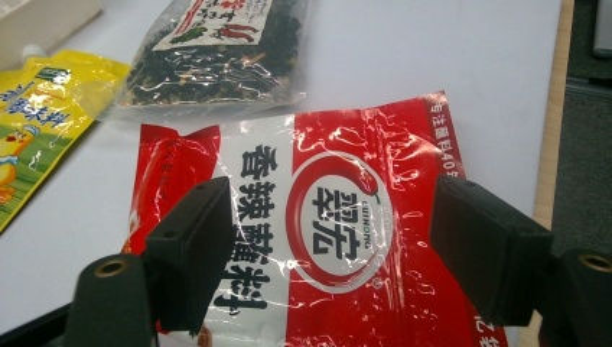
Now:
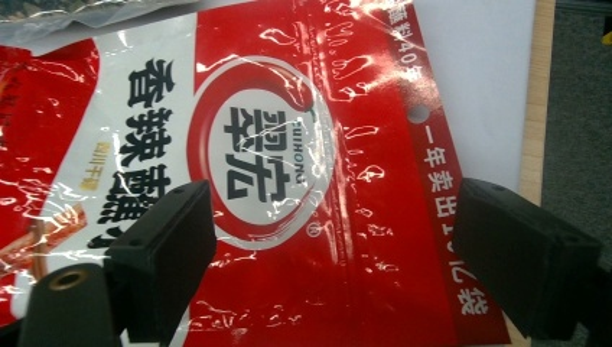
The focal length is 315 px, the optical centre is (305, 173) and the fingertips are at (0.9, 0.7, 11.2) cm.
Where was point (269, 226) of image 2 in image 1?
[344, 277]
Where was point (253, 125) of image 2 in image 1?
[333, 201]
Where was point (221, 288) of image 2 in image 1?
[308, 321]
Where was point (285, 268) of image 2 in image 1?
[355, 309]
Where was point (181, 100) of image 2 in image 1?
[282, 178]
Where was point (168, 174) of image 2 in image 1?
[271, 231]
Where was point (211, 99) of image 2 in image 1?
[304, 179]
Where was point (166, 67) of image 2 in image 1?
[271, 152]
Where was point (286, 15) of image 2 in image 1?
[359, 124]
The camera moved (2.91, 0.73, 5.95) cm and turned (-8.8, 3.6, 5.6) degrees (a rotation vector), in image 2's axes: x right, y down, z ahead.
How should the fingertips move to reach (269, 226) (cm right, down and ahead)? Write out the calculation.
Match in image 1: (344, 277)
Lens distortion: small
Corrected for the turn = (344, 277) rotated by (8.8, -3.6, -5.6) degrees = (330, 222)
Disparity in x = 330 - 269 = 61 px
Pixels from centre = 330 - 305 = 25 px
Depth = (focal length * move right - pixels from centre * move ahead) / disparity = (315 * 2.91 - 25 * 5.95) / 61 = (916.65 - 148.75) / 61 = 767.9 / 61 = 12.6 cm
Right of the camera = (x - centre x) * depth / focal length = (269 - 305) * 12.6 / 315 = -1.4 cm
Down from the camera = (y - centre y) * depth / focal length = (226 - 173) * 12.6 / 315 = 2.1 cm
Offset = (right, down, depth) - fingertips = (-1.4, 2.1, 12.6) - (0.9, 0.7, 11.2) = (-2.3, 1.4, 1.4) cm
If I closed now, would that point be between the fingertips? no
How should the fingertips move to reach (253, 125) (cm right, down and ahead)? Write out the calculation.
Match in image 1: (333, 201)
Lens distortion: small
Corrected for the turn = (333, 201) rotated by (8.8, -3.6, -5.6) degrees = (313, 151)
Disparity in x = 313 - 253 = 60 px
Pixels from centre = 313 - 305 = 8 px
Depth = (focal length * move right - pixels from centre * move ahead) / disparity = (315 * 2.91 - 8 * 5.95) / 60 = (916.65 - 47.6) / 60 = 869.05 / 60 = 14.5 cm
Right of the camera = (x - centre x) * depth / focal length = (253 - 305) * 14.5 / 315 = -2.4 cm
Down from the camera = (y - centre y) * depth / focal length = (125 - 173) * 14.5 / 315 = -2.2 cm
Offset = (right, down, depth) - fingertips = (-2.4, -2.2, 14.5) - (0.9, 0.7, 11.2) = (-3.3, -2.9, 3.3) cm
If I closed now, would that point be between the fingertips? no
